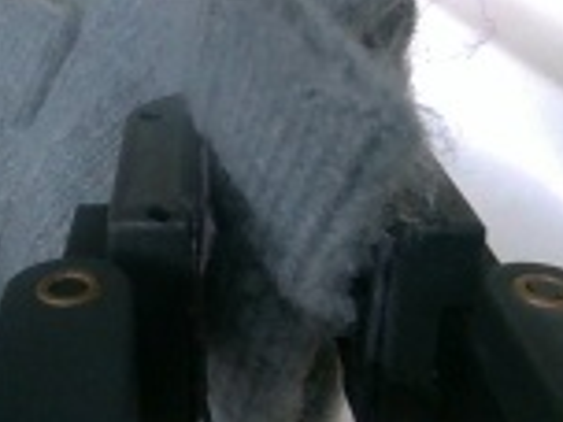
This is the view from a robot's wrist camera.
> Distance of pixel <157, 409> from the lens in m? Just the number.
0.083
> What depth does the camera see pixel <290, 312> at in m? Just the number.
0.087
> Camera-to-pixel <535, 338> range in m? Just the number.
0.070
> distance from camera to pixel <509, 379> in m? Just the number.
0.069
> Is it pixel <79, 53> or pixel <353, 286> that's farther from the camera?
pixel <79, 53>
